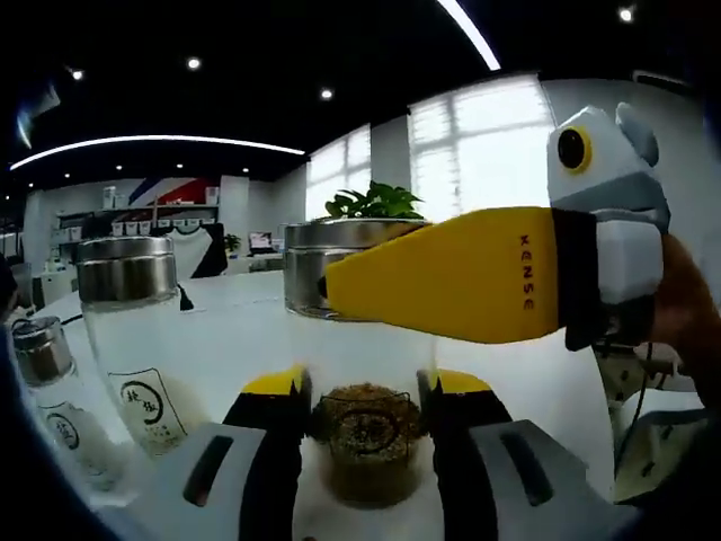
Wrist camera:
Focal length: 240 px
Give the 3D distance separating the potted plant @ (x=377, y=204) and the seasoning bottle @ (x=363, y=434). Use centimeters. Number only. 85
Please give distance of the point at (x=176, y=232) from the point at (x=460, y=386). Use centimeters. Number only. 130
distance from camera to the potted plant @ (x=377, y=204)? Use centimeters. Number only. 87
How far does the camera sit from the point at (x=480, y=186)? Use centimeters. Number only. 206
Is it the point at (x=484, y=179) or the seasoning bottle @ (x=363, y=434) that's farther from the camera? point at (x=484, y=179)
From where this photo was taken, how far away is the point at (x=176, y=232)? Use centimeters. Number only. 89
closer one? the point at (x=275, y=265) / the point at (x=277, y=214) point at (x=275, y=265)
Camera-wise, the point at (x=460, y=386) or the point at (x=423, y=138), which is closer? point at (x=460, y=386)
